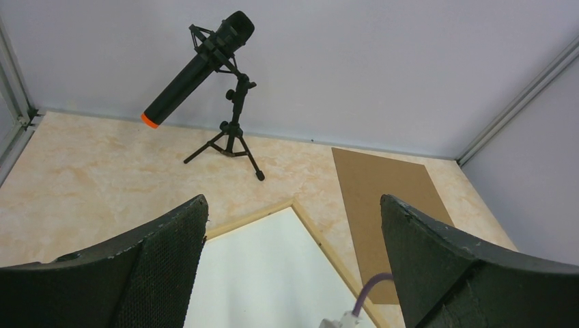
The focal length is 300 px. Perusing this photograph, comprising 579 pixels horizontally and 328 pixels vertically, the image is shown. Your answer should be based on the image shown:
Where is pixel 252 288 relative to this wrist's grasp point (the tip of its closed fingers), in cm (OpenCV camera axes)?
(-6.9, 18.5, 33.2)

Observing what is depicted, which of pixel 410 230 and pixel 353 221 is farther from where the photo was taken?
pixel 353 221

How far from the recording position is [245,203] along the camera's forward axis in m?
0.591

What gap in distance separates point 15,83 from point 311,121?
2.002ft

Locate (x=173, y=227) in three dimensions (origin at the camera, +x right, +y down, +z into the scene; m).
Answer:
(-0.043, 0.023, 0.105)

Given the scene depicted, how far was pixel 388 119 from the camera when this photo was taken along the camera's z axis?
0.809 m

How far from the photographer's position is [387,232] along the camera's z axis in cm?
13.7

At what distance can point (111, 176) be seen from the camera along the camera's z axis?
0.538 metres

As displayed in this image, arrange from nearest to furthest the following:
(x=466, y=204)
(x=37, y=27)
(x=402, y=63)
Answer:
(x=37, y=27), (x=402, y=63), (x=466, y=204)

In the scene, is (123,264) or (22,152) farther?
(22,152)

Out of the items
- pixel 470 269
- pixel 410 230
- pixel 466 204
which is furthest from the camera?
pixel 466 204

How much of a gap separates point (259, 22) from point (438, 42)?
0.402 m

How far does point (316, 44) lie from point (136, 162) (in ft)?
1.428

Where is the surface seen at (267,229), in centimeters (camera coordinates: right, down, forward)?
(-5.1, 12.6, 56.5)

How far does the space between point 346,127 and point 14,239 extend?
0.696m

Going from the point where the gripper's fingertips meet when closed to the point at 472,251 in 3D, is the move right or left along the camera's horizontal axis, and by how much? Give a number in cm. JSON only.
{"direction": "right", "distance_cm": 4.7}

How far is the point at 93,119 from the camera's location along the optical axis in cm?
61.1

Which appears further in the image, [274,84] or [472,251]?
[274,84]

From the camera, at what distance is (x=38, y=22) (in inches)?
19.65

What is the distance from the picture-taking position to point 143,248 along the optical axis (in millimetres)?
85

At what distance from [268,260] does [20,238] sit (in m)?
0.373

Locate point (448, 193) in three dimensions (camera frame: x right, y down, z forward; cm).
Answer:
(43.7, 8.2, 83.1)

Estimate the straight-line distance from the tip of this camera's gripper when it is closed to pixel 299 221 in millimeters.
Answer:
462

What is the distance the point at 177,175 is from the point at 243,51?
282 mm

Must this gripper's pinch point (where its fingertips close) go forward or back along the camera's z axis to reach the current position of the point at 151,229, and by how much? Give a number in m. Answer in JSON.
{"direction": "back", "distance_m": 0.052}

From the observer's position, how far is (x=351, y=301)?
0.521m

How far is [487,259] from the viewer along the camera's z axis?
0.070m
